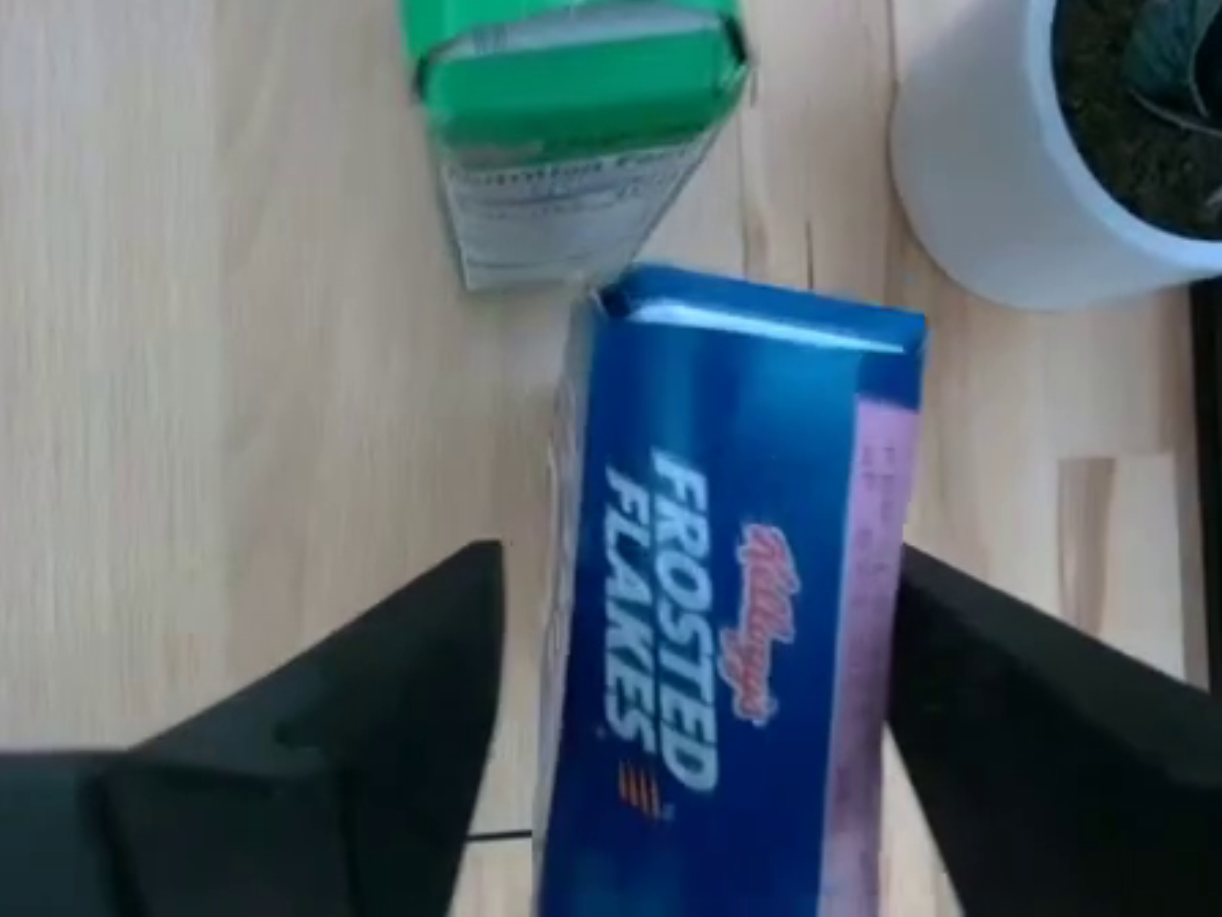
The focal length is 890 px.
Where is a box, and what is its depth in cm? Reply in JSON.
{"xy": [576, 47], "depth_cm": 9.0}
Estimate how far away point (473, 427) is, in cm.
21.3
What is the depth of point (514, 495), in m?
0.214
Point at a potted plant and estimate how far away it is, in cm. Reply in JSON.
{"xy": [1157, 107], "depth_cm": 19.4}
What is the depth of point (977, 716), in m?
0.080
